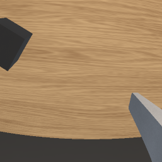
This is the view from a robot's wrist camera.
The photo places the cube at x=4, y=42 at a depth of 4.6in.
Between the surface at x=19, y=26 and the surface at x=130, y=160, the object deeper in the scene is the surface at x=130, y=160.
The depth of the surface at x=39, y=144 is 23.0in.
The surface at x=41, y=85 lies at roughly 6.8in from the camera.
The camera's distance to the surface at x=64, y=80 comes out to 6.8in.
